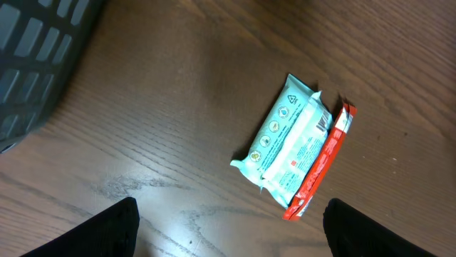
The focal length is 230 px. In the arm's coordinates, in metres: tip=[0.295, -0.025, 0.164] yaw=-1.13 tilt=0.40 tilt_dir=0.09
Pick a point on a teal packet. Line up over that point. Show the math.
Teal packet: pixel (292, 135)
Where the gripper would land: (206, 145)
Gap right in the image ≈ 0.092 m
Gap up in the image ≈ 0.015 m
Image right, in the arm's axes = (cos(yaw), sin(yaw)) = (cos(-1.13), sin(-1.13)) = (0.427, -0.904)
Image up, in the arm's axes = (-sin(yaw), cos(yaw)) = (0.904, 0.427)
Move = gap right × image right + gap up × image up = 0.092 × (0.427, -0.904) + 0.015 × (0.904, 0.427) = (0.053, -0.077) m
New position = tip + move = (0.295, -0.025) + (0.053, -0.077) = (0.348, -0.102) m
Distance to move = √(0.053² + (-0.077)²) = 0.093 m
Lined up to begin with (within 0.02 m)? 0.093 ≥ 0.02, so no
